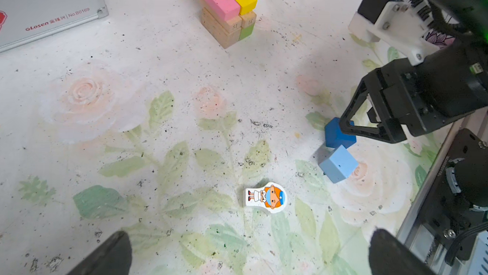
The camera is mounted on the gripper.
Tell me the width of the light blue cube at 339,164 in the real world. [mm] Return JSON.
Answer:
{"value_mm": 40}
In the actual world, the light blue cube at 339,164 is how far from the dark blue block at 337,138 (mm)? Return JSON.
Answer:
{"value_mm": 34}
